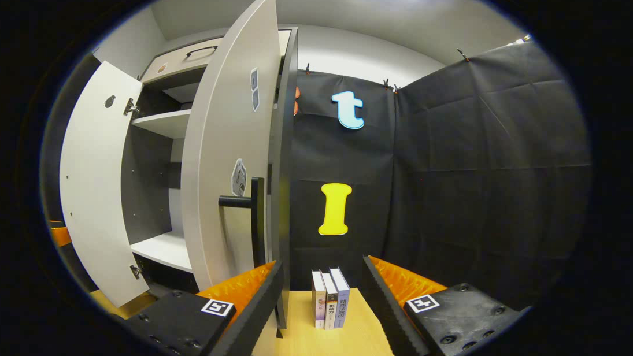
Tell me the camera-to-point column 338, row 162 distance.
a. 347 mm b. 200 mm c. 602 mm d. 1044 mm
d

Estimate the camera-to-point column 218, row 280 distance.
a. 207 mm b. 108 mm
b

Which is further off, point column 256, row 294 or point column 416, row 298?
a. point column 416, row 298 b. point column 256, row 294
b

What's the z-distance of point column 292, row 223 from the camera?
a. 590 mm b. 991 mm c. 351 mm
b

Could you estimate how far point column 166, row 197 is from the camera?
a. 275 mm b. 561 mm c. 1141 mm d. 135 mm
b

